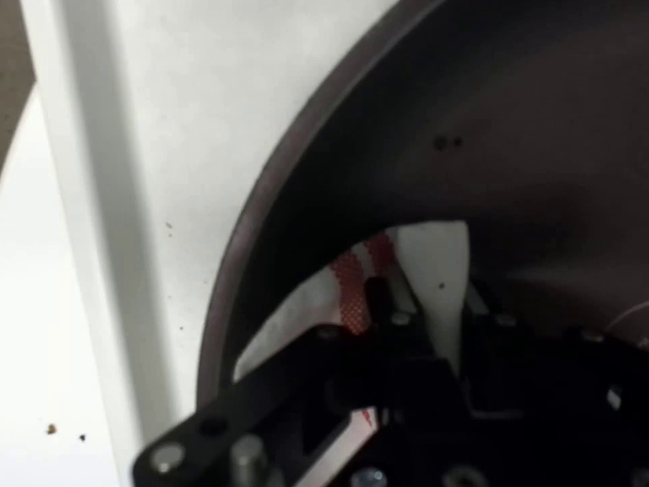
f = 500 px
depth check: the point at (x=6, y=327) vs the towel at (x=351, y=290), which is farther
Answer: The point at (x=6, y=327)
